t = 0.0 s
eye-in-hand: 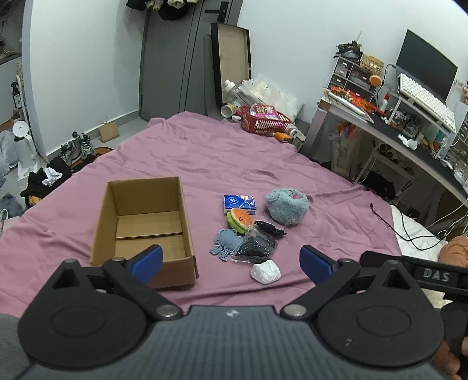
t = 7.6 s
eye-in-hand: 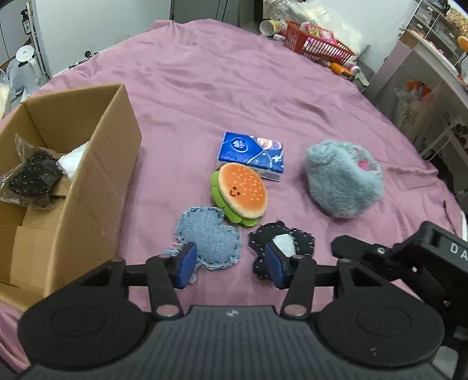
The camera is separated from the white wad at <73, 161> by 7.1 inches.
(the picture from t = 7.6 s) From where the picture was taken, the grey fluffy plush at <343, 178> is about 7.8 inches away.
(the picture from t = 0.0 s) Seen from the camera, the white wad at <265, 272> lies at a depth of 14.2 inches.
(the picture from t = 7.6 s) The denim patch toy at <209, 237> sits 7.3 inches from the camera.
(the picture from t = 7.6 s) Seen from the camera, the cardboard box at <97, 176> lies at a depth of 5.3 inches.
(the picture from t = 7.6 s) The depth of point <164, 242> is 7.6 inches.
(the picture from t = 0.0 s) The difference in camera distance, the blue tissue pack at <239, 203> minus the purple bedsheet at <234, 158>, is -6.7 inches.
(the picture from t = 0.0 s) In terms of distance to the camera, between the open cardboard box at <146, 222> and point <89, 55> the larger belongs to point <89, 55>.
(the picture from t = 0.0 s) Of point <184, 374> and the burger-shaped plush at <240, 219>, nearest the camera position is point <184, 374>.
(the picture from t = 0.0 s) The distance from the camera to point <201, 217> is 18.5 inches.
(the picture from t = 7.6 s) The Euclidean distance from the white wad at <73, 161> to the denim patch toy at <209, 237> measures 6.3 inches.
